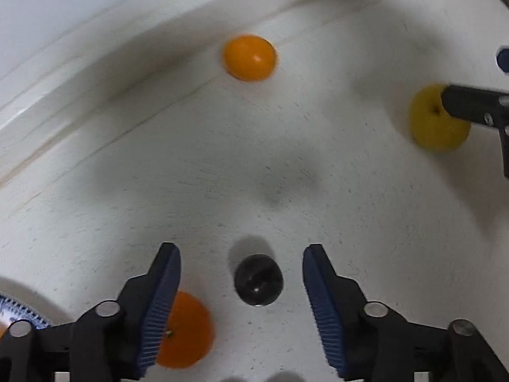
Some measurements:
Please say whether the dark plum is too wide for gripper fingers that open to 2 inches. Yes or no?

no

From the orange at (184, 329) to the dark plum at (258, 279): what is the 3D move in camera-relative left/right, up/down and forward/back? Use inches.

1.4 inches right, 0.8 inches up, 0.7 inches forward

